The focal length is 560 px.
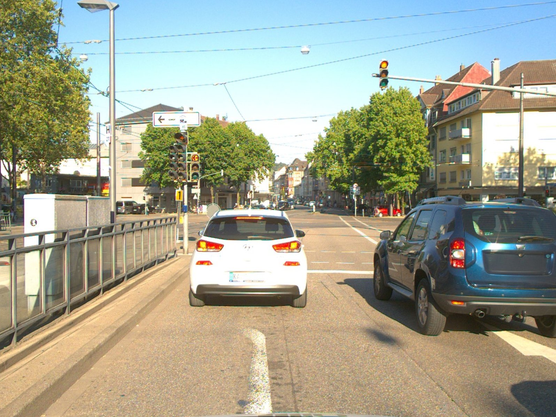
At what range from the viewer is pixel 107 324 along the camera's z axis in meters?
6.58

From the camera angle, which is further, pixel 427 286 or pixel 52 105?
pixel 52 105

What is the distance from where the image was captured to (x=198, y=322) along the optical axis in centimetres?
760

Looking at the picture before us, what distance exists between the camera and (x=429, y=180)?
7713 centimetres

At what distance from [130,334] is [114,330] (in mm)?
529

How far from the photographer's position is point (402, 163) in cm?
6814

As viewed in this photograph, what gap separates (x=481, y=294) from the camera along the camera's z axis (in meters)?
6.31

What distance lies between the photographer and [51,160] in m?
74.3

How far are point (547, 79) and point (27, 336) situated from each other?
65.7 m

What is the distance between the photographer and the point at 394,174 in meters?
67.4

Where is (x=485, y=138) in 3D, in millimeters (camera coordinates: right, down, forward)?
(22180, -7139, 60027)

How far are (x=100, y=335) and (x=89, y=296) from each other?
70.9 inches

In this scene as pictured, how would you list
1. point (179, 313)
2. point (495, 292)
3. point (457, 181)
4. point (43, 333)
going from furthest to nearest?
point (457, 181) → point (179, 313) → point (495, 292) → point (43, 333)

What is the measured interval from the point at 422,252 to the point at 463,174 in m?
62.1

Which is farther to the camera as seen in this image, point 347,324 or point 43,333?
point 347,324

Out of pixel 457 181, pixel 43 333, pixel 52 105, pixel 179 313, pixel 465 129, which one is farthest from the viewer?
pixel 457 181

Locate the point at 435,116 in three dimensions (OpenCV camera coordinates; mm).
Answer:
(21333, -11859, 75842)

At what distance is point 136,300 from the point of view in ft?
27.3

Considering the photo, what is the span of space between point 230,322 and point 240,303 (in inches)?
44.5

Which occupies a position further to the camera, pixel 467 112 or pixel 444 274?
pixel 467 112

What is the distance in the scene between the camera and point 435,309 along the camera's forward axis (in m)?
6.71

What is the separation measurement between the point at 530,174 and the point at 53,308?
60.4m

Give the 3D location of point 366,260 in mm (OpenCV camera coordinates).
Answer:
(2604, 1462, 16575)
